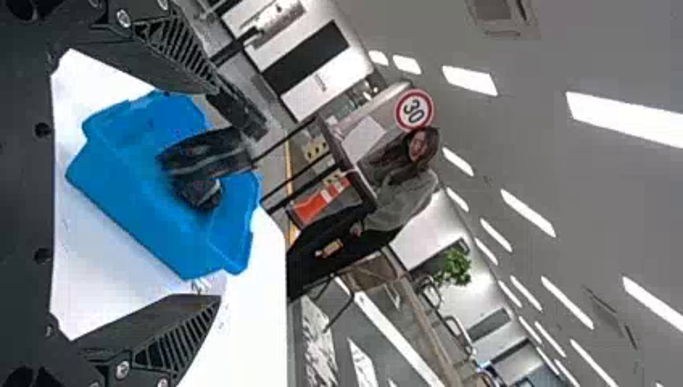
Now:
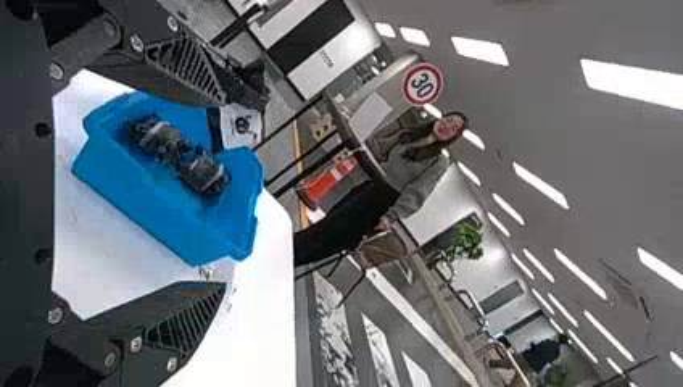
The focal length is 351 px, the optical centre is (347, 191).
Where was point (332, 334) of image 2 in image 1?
[318, 360]
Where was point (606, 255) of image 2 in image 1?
[592, 284]
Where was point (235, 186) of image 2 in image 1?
[231, 200]
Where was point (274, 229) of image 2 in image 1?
[267, 247]
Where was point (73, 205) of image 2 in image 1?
[65, 213]
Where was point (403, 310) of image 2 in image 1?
[390, 336]
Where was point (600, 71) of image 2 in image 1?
[584, 104]
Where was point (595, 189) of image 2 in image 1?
[580, 217]
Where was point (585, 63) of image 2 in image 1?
[571, 96]
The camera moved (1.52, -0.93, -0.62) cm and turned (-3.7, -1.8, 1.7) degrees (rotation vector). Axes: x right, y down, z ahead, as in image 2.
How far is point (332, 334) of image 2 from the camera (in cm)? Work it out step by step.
Same point in image 1: (318, 360)
Lens distortion: small
Without the rotation = (318, 360) rotated by (3.7, 1.8, -1.7) degrees = (334, 333)
Disparity in x = 334 - 332 = 2 px, too small to triangulate
Depth by eye ≈ 242.6 cm
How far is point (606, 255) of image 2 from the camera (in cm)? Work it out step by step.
Same point in image 1: (592, 284)
Lens distortion: small
Without the rotation = (592, 284) rotated by (3.7, 1.8, -1.7) degrees = (607, 254)
Disparity in x = 607 - 606 = 1 px, too small to triangulate
Depth by eye ≈ 482.5 cm
